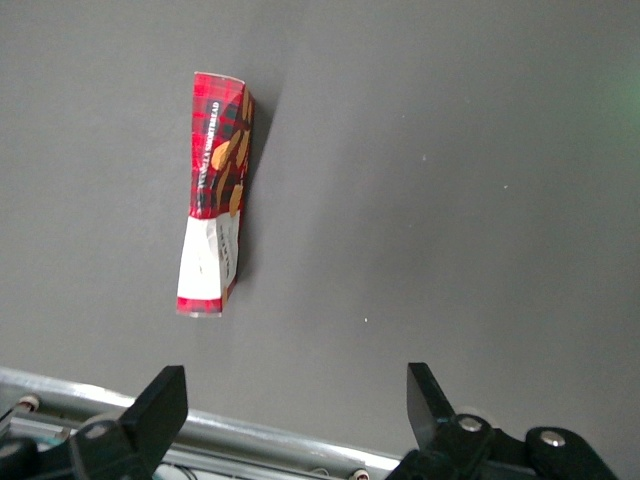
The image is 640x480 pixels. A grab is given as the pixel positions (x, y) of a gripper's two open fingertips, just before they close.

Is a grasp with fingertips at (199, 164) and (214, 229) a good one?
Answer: No

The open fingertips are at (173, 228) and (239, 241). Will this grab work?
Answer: Yes

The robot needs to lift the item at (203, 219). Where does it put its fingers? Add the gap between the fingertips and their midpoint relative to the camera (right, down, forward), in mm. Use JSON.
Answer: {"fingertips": [[173, 197], [241, 234]], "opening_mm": 70, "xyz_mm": [-107, -27, 361]}

